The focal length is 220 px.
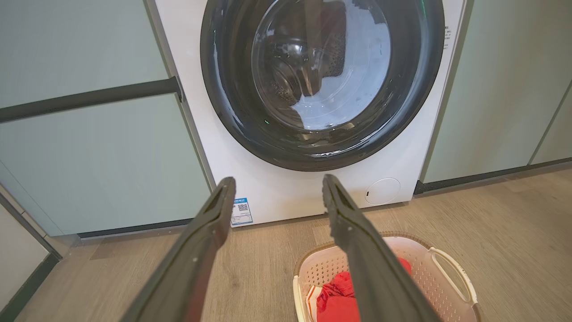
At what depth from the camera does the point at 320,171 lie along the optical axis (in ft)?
1.870

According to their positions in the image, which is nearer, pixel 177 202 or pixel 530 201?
pixel 177 202

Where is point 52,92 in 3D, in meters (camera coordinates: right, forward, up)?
(-0.487, 0.434, 0.129)

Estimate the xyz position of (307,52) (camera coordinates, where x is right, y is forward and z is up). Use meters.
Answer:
(0.047, 0.460, 0.214)

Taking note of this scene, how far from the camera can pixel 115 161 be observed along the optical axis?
53.6 cm

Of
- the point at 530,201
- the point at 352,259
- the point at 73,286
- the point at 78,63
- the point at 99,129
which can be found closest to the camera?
the point at 352,259

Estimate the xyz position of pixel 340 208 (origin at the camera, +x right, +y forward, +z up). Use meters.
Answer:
(0.021, 0.081, -0.020)

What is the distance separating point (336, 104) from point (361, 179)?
0.246 metres

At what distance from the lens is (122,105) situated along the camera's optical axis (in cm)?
46.4

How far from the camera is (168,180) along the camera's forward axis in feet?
1.916

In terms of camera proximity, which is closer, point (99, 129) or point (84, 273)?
point (99, 129)

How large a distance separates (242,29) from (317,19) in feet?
0.483

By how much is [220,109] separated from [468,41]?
0.578 meters

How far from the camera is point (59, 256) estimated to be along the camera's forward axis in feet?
2.247

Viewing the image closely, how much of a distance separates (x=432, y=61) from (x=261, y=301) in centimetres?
66.2

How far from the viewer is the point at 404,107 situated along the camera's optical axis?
1.614 ft

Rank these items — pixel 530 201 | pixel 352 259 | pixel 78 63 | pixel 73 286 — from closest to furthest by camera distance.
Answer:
pixel 352 259, pixel 78 63, pixel 73 286, pixel 530 201

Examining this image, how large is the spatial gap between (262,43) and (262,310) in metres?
0.594

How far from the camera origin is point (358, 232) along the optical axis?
0.072m

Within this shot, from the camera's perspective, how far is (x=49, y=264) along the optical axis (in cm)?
65.9

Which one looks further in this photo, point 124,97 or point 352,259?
point 124,97

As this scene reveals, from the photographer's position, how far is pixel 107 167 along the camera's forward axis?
0.542 metres
